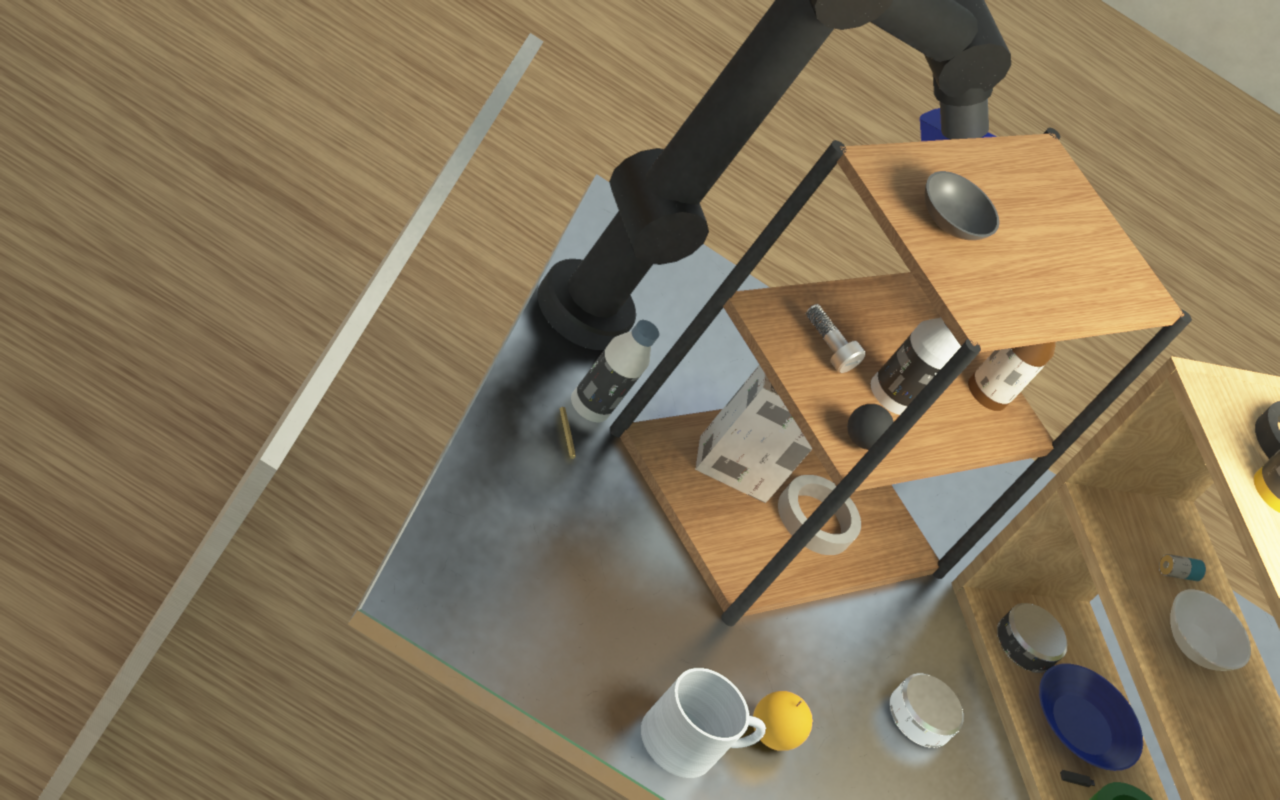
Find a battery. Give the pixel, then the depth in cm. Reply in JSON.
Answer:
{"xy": [1182, 567], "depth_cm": 312.8}

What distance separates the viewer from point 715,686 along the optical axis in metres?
2.908

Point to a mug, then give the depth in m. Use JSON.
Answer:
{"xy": [697, 723], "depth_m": 2.940}

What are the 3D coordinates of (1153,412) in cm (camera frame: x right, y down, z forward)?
(59.3, 1.4, 308.5)

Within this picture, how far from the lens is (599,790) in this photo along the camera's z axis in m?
3.701

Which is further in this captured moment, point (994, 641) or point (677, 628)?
point (994, 641)

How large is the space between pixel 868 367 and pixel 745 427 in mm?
169

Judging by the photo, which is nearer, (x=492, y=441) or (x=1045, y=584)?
(x=492, y=441)

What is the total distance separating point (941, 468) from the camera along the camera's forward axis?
9.892 ft

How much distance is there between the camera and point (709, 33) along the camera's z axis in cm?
503.8

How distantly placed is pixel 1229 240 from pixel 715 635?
277.5 cm

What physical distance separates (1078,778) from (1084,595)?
0.301 meters

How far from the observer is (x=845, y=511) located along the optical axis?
10.669 feet

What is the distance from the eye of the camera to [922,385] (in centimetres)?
300.5

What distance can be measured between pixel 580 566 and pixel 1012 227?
0.612m

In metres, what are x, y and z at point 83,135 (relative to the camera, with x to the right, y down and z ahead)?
(-0.836, -0.398, 4.017)

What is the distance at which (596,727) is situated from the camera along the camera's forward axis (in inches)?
112.90

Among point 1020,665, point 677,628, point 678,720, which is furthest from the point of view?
point 1020,665

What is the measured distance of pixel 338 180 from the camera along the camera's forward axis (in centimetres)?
424.2
